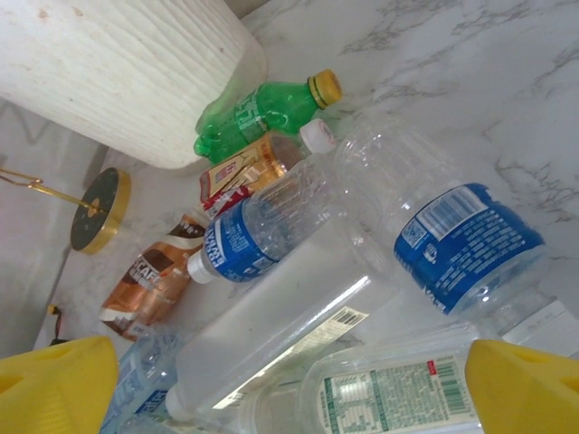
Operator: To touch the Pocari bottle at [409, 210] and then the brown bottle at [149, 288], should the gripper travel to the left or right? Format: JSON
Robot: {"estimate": "left"}
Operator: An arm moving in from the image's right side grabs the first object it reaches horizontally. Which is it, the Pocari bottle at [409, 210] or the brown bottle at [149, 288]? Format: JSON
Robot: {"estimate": "the Pocari bottle"}
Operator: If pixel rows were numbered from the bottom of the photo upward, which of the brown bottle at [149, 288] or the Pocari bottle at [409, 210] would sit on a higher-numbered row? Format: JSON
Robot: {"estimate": "the Pocari bottle"}
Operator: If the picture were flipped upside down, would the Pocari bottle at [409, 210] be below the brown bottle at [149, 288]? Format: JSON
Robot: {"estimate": "yes"}
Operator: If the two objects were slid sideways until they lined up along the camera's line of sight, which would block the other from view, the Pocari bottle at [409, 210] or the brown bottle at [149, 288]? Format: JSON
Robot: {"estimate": "the Pocari bottle"}
